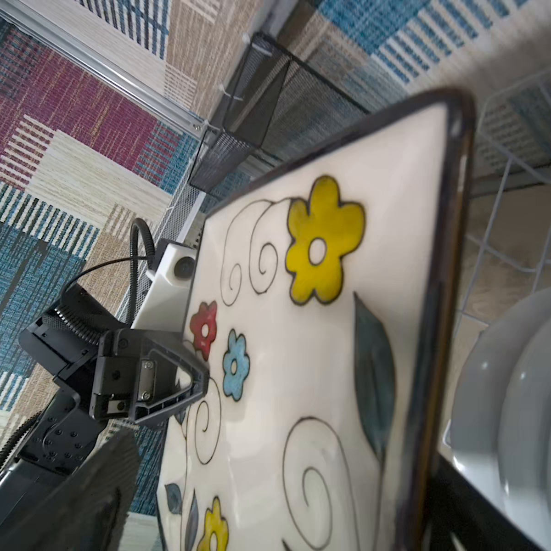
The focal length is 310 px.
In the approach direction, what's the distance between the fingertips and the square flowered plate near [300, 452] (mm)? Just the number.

18

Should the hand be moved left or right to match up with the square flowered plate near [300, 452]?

right

